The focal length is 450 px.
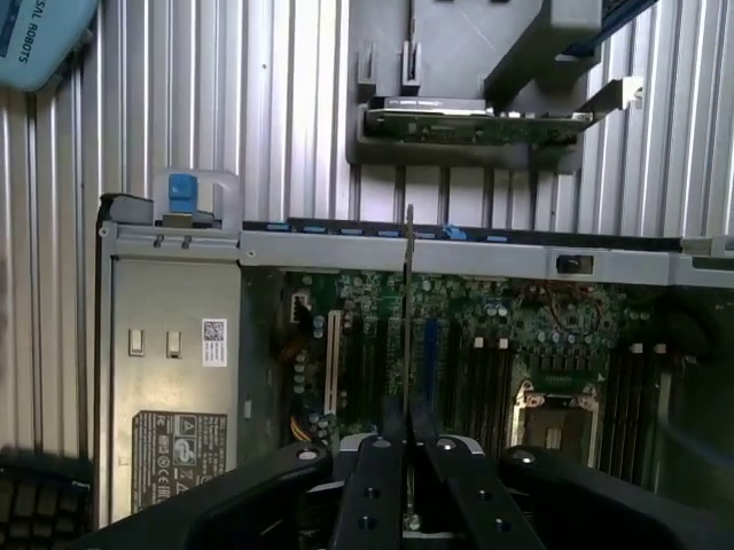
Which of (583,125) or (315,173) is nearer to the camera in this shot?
(583,125)

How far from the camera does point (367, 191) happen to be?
1.296ft

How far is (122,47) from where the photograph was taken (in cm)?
38.1

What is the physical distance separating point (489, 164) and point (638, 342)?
0.204 m

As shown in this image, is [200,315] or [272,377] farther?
[272,377]

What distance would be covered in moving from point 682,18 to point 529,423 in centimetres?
38.2

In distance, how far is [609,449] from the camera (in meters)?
0.401

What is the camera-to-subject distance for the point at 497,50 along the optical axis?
384mm

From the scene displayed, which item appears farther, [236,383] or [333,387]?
[333,387]

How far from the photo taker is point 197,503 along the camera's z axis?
82 millimetres

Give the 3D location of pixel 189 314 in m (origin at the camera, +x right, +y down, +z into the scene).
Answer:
(-0.092, 0.018, 0.235)

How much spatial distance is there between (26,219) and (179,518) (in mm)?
418

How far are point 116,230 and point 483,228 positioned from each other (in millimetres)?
290

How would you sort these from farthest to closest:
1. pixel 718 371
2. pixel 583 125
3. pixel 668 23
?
pixel 668 23 → pixel 718 371 → pixel 583 125

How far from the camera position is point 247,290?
0.817ft

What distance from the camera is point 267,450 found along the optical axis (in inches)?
13.11

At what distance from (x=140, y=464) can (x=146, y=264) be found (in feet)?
0.355

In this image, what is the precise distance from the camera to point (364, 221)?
0.397m

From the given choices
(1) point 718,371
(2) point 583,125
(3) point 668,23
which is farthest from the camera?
(3) point 668,23

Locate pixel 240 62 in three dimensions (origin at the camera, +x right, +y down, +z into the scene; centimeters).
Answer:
(-10.8, -18.7, 38.4)

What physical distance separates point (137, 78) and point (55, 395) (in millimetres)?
289

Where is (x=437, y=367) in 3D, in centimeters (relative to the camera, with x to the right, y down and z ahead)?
(6.2, 7.5, 39.0)

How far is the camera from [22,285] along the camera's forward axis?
0.392m
